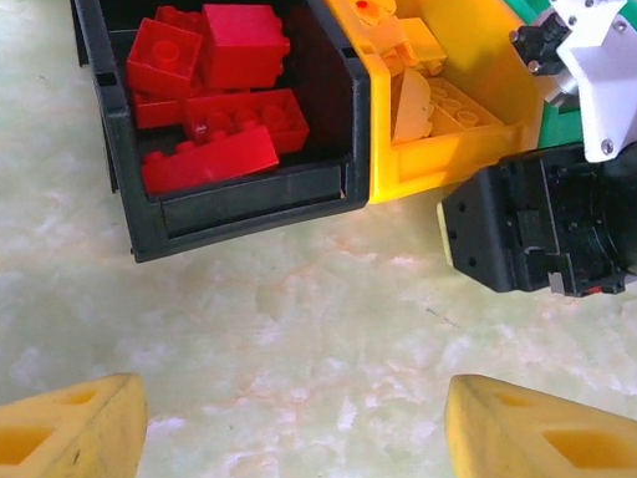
Measured in 3D, the distance from the black bin @ [142, 234] to the spot at [137, 24] is 155 mm.
In the depth comparison of the black bin @ [142, 234] and the spot at [137, 24], the closer one is the black bin @ [142, 234].
The camera sees the spot at [105, 324] at a depth of 219 mm.
In camera coordinates, the spot at [166, 360] has a depth of 220 mm.
The spot at [249, 454] is at a depth of 213 mm.
Going straight from the spot at [166, 360] to the spot at [195, 372] covers 15 mm.
In this image, the depth of the spot at [616, 447] is roughly 70 mm.
The z-distance from the camera to the spot at [195, 372] is 222 mm.
